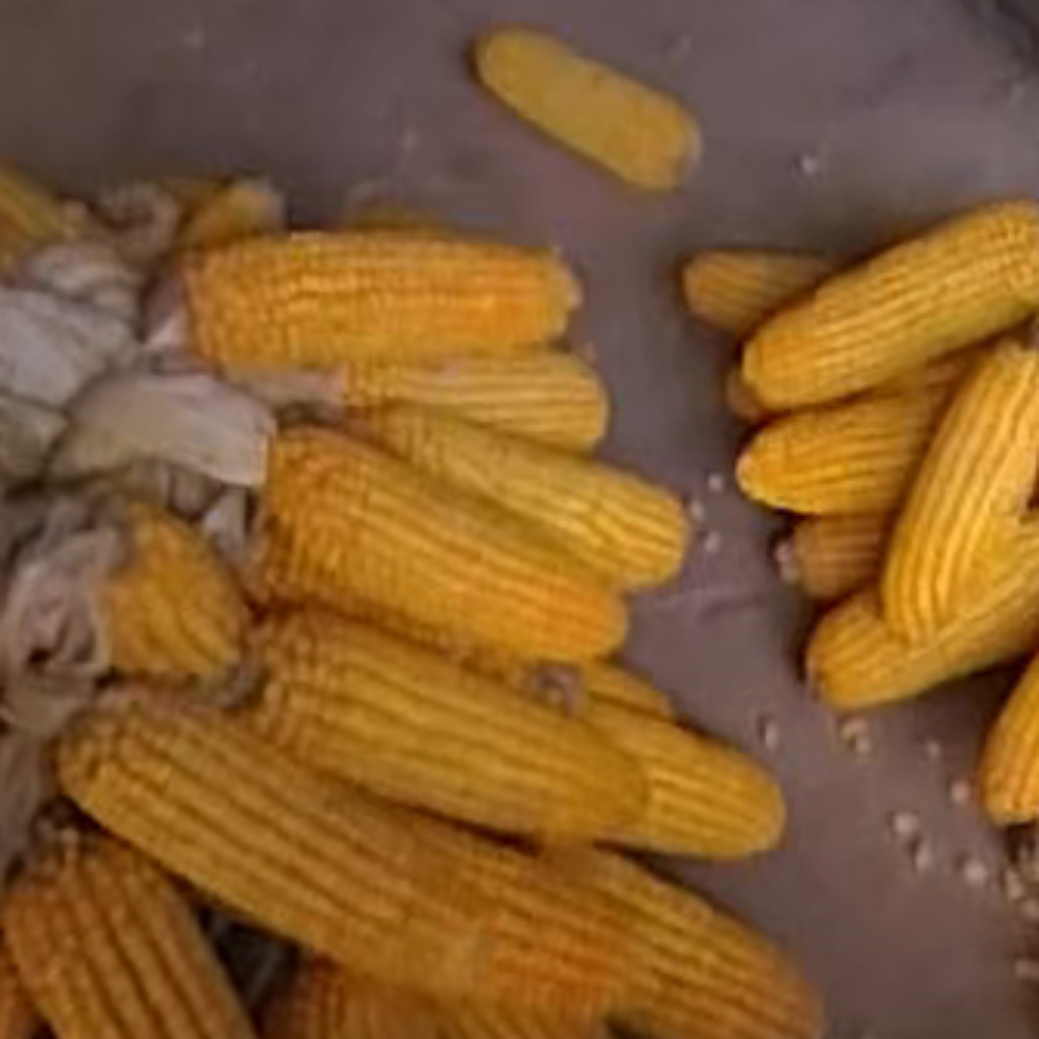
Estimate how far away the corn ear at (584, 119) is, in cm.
150.8
